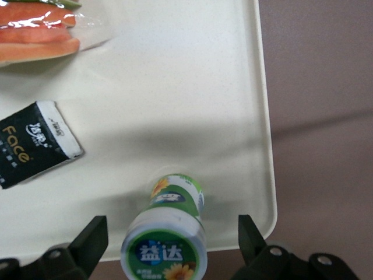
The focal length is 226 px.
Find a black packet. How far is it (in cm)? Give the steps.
Position in the image: (35, 143)
Endpoints: (17, 112), (43, 172)
Size in pixels = sqrt((43 - 17)**2 + (172 - 112)**2) = 65 px
Physical size ~ 5.3 cm
Distance from the camera = focal length * physical size / size in pixels = 226 * 5.3 / 65 = 18.4 cm
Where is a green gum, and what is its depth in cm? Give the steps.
Position in the image: (169, 233)
Endpoints: (129, 227), (202, 227)
Size in pixels = 202 - 129 = 73 px
Physical size ~ 4.3 cm
Distance from the camera = focal length * physical size / size in pixels = 226 * 4.3 / 73 = 13.3 cm
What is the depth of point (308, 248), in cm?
22.0
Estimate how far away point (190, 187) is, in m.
0.193
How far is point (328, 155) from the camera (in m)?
0.199
